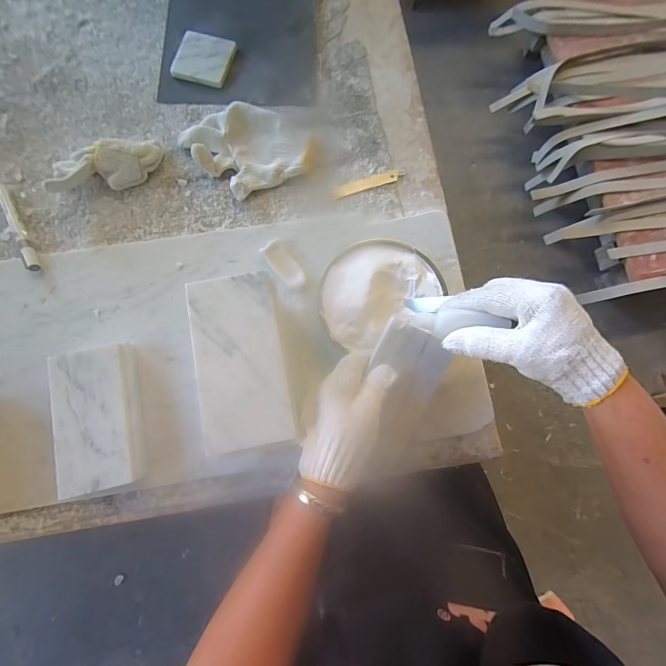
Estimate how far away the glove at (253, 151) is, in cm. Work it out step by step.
Opposite edges: (210, 114), (286, 181)
Actual size ~ 13.7 cm
Apparent size = sqrt((286 - 210)**2 + (181 - 114)**2) = 101 px
Focal length ~ 340 px
Distance = focal length * actual size / apparent size = 340 * 13.7 / 101 = 46.1 cm
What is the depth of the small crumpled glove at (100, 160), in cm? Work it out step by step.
Opposite edges: (52, 165), (160, 163)
Actual size ~ 14.0 cm
Apparent size = sqrt((160 - 52)**2 + (165 - 163)**2) = 108 px
Distance = focal length * actual size / apparent size = 340 * 14.0 / 108 = 44.1 cm
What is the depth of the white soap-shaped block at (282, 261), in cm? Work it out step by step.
Opposite edges: (268, 242), (300, 287)
Actual size ~ 7.0 cm
Apparent size = sqrt((300 - 268)**2 + (287 - 242)**2) = 55 px
Distance = focal length * actual size / apparent size = 340 * 7.0 / 55 = 43.3 cm
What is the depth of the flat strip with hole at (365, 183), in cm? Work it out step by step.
Opposite edges: (333, 194), (404, 172)
Actual size ~ 10.2 cm
Apparent size = sqrt((404 - 333)**2 + (194 - 172)**2) = 74 px
Distance = focal length * actual size / apparent size = 340 * 10.2 / 74 = 46.9 cm
